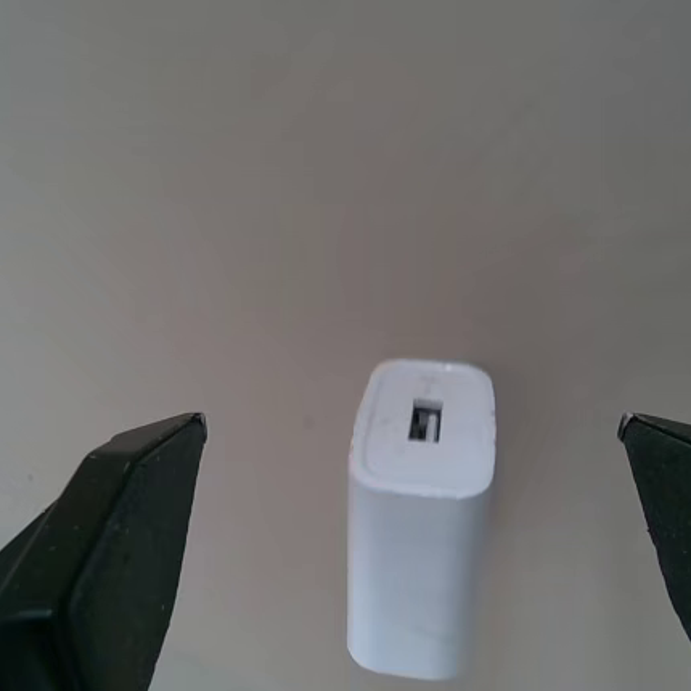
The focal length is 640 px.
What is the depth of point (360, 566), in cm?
11.0
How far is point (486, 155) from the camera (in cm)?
10.2
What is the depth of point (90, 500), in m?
0.07
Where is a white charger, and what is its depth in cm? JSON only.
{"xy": [420, 511], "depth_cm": 10.1}
